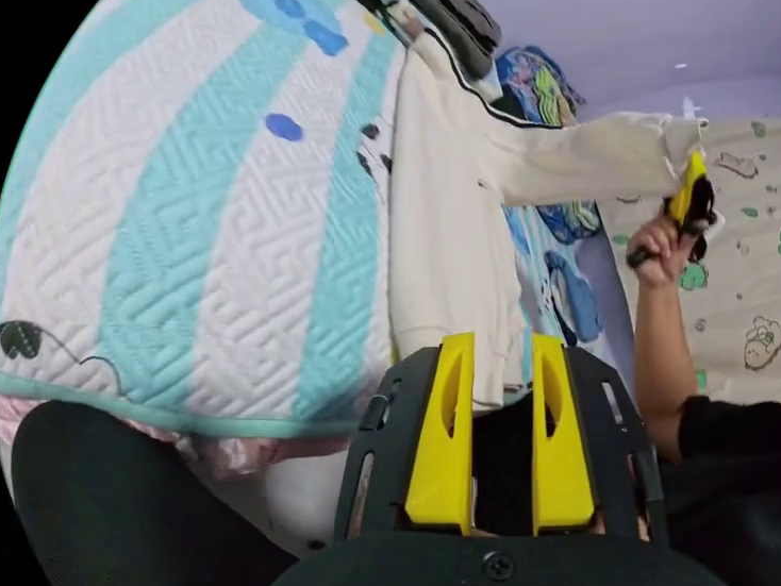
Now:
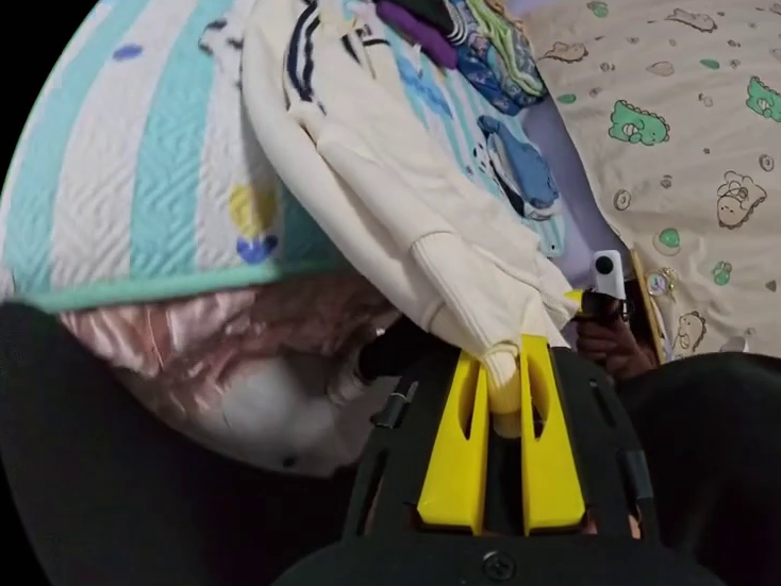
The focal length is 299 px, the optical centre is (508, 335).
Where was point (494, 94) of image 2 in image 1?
[557, 226]
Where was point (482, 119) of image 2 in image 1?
[549, 254]
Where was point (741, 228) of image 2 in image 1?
[764, 369]
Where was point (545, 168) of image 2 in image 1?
[594, 303]
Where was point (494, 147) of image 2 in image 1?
[556, 283]
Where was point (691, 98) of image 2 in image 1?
[730, 246]
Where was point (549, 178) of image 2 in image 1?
[596, 313]
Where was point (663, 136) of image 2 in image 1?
[702, 282]
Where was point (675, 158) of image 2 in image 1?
[710, 304]
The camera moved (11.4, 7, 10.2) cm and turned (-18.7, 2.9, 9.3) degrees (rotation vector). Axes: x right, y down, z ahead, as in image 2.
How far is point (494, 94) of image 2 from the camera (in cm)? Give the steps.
In image 1: (557, 226)
Lens distortion: too large to triangulate
Depth by eye ≈ 105.1 cm
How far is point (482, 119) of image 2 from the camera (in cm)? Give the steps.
In image 1: (549, 254)
Lens distortion: too large to triangulate
Depth by eye ≈ 87.9 cm
